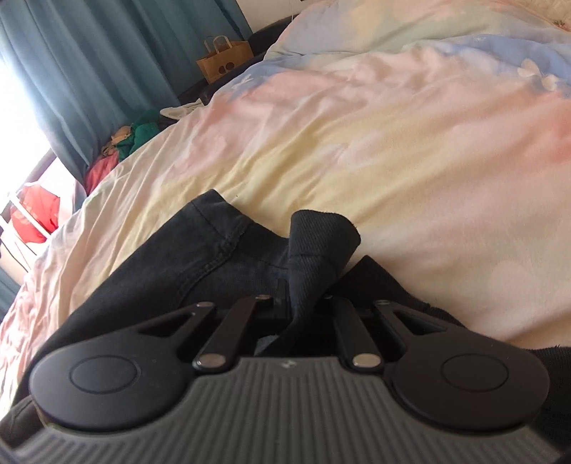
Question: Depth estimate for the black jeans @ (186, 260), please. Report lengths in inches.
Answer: 8.6

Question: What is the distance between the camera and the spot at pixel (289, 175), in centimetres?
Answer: 25.1

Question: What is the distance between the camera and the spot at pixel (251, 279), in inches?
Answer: 6.8

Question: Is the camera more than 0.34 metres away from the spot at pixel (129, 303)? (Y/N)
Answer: N.

